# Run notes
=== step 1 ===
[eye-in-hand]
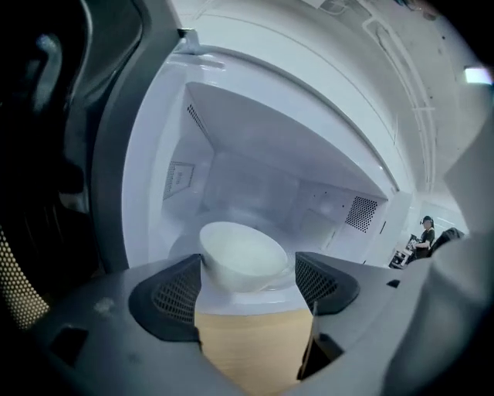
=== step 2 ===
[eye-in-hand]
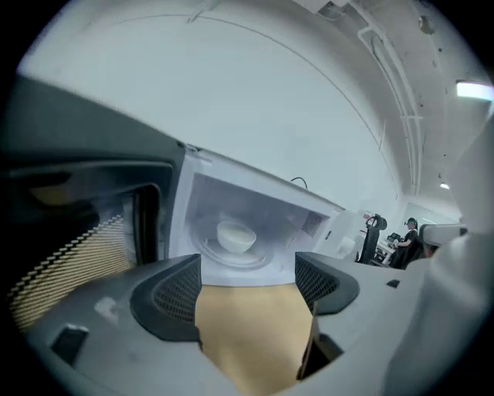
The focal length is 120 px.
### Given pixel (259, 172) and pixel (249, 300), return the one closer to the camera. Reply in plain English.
Between pixel (259, 172) and pixel (249, 300), the lens is nearest to pixel (259, 172).

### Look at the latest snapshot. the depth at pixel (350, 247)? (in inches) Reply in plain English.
In camera coordinates, pixel (350, 247) has a depth of 8.5 inches.

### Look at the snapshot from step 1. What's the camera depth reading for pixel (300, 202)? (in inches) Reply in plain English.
The range from the camera to pixel (300, 202) is 13.1 inches.

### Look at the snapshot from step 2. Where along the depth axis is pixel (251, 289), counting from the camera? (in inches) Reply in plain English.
Pixel (251, 289) appears at a camera distance of 8.2 inches.

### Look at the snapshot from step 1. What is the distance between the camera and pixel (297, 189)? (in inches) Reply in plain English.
In camera coordinates, pixel (297, 189) has a depth of 13.9 inches.

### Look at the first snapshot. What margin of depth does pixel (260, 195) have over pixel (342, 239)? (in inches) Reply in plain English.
Along the optical axis, pixel (260, 195) is offset behind pixel (342, 239) by 6.2 inches.

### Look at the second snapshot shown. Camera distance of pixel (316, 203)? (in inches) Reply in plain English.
The distance between the lens and pixel (316, 203) is 7.8 inches.

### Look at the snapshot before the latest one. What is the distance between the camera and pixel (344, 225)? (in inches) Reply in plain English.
The photo places pixel (344, 225) at a depth of 7.5 inches.

